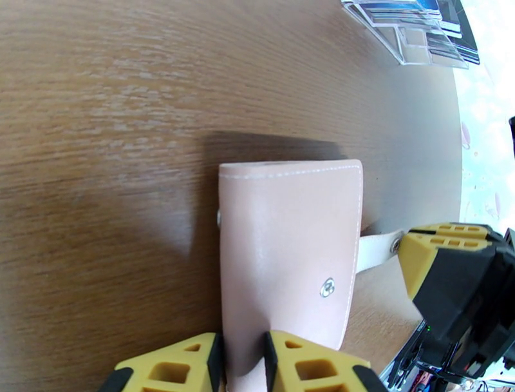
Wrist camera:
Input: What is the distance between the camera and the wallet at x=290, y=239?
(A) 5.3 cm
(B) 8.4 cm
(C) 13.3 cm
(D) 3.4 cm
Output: B
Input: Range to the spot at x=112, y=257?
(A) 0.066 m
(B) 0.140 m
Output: A
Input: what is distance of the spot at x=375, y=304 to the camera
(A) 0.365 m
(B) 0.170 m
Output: B
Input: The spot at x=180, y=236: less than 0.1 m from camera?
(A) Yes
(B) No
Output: A
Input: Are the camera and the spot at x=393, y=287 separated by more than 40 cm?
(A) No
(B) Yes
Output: A
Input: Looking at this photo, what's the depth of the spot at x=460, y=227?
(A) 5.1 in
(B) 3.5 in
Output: A
